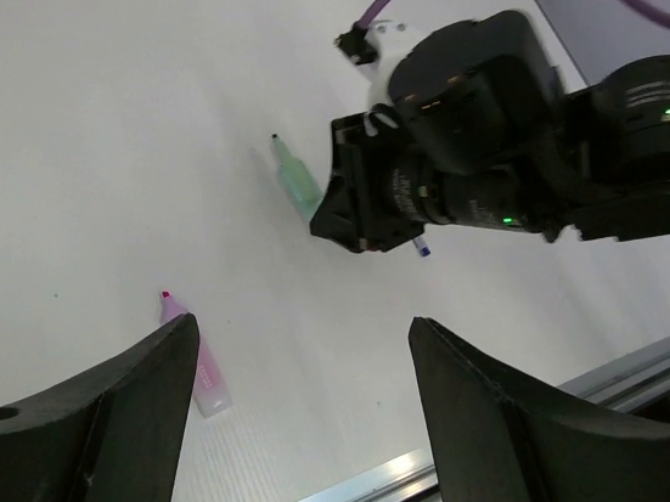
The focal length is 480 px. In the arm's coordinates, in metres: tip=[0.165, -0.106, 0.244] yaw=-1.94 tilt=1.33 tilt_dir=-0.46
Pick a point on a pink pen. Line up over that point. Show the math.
Pink pen: pixel (212, 396)
Where the gripper would land: (200, 425)
Gap right in the picture ≈ 0.005 m
Gap up in the picture ≈ 0.020 m
Picture right, in the arm's axes = (cos(yaw), sin(yaw)) = (cos(-1.94), sin(-1.94)) = (-0.361, -0.933)
Picture up, in the arm's axes = (-sin(yaw), cos(yaw)) = (0.933, -0.361)
Move = gap right × picture right + gap up × picture up = 0.005 × (-0.361, -0.933) + 0.020 × (0.933, -0.361) = (0.017, -0.012) m
Goal = tip + move = (0.165, -0.106) + (0.017, -0.012) = (0.182, -0.118) m
Length of the move = √(0.017² + (-0.012)²) = 0.021 m
Lined up already (within 0.02 m)? 0.021 ≥ 0.02, so no
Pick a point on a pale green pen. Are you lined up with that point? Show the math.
Pale green pen: pixel (293, 175)
Where the gripper would land: (200, 425)
Gap right in the picture ≈ 0.062 m
Gap up in the picture ≈ 0.236 m
Picture right, in the arm's axes = (cos(yaw), sin(yaw)) = (cos(-1.94), sin(-1.94)) = (-0.361, -0.933)
Picture up, in the arm's axes = (-sin(yaw), cos(yaw)) = (0.933, -0.361)
Move = gap right × picture right + gap up × picture up = 0.062 × (-0.361, -0.933) + 0.236 × (0.933, -0.361) = (0.198, -0.143) m
Goal = tip + move = (0.165, -0.106) + (0.198, -0.143) = (0.363, -0.249) m
Length of the move = √(0.198² + (-0.143)²) = 0.244 m
Lined up (within 0.02 m)? 0.244 ≥ 0.02, so no
